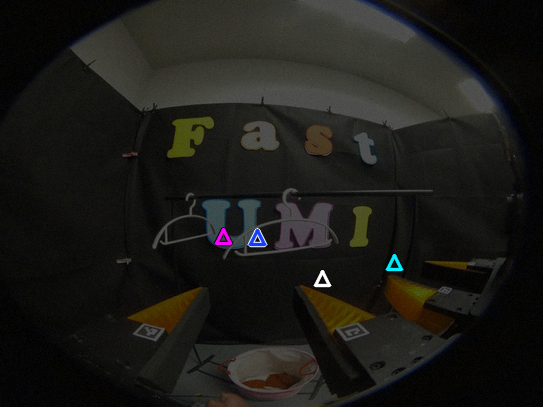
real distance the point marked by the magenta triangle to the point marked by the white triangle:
70.0 cm
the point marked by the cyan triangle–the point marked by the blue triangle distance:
115.3 cm
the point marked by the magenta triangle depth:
97.2 cm
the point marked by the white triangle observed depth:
105.7 cm
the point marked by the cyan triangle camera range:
114.5 cm
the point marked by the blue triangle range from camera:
101.2 cm
